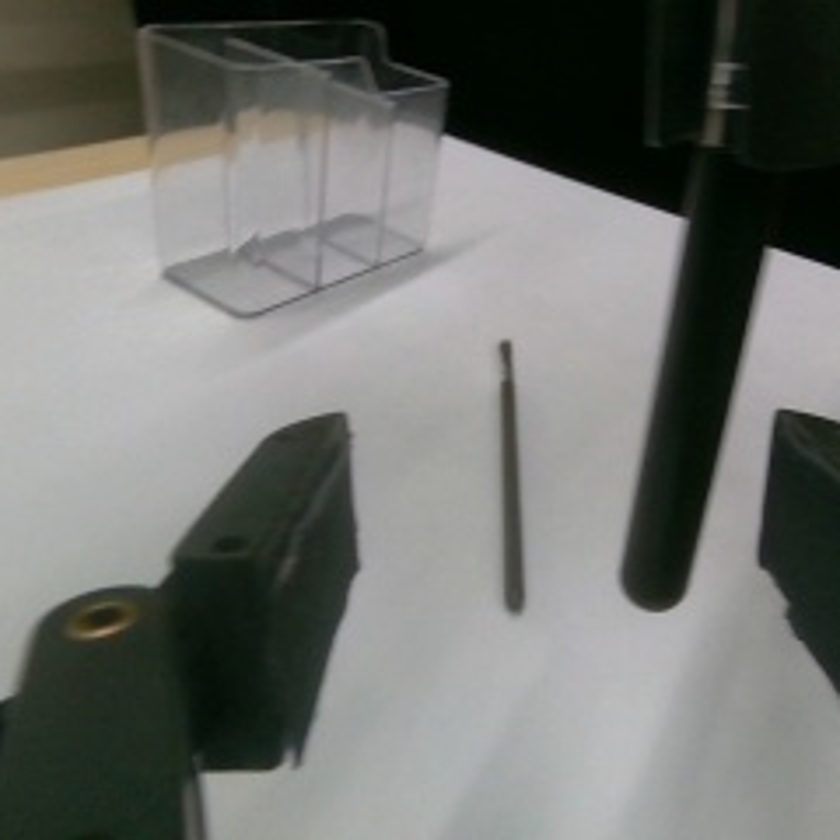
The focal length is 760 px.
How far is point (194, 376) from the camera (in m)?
0.279
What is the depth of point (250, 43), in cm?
31.8
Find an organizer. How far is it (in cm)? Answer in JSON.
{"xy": [292, 124], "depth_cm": 28.8}
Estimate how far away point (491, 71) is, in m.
0.886
